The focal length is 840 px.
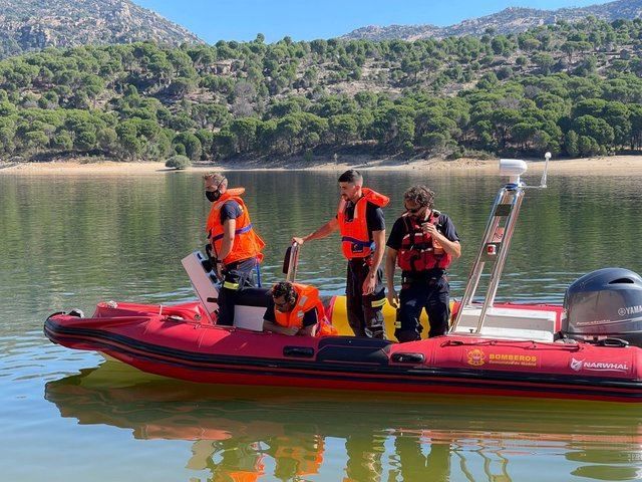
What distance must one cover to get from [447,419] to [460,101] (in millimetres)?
69869

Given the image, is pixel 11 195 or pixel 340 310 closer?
pixel 340 310

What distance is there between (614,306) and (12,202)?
2903 cm

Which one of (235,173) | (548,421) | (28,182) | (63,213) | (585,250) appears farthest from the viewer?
(235,173)

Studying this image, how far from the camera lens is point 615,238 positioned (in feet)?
57.2

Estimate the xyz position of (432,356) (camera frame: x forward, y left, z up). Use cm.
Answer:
(680, -91, -94)

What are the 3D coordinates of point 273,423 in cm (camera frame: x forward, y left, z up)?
(665, 38, -144)

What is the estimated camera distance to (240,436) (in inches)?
252

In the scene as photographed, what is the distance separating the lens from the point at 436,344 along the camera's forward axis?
6.88 meters

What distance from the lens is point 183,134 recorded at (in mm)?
75250

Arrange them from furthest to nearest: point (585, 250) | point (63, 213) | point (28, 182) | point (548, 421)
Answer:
point (28, 182) > point (63, 213) > point (585, 250) > point (548, 421)

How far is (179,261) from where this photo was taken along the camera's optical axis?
50.1 ft

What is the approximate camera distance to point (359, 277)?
713 centimetres

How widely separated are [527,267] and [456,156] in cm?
5002

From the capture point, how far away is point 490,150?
6512 cm

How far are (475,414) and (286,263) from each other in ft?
7.52

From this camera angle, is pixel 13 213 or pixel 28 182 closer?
pixel 13 213

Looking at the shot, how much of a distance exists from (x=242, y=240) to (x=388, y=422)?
6.87 feet

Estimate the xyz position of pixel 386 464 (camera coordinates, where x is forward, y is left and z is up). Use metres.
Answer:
(5.85, -0.46, -1.55)

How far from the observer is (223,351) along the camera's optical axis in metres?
7.20

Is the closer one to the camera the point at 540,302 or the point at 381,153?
the point at 540,302

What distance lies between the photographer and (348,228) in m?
7.05

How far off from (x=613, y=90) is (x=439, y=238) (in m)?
72.8
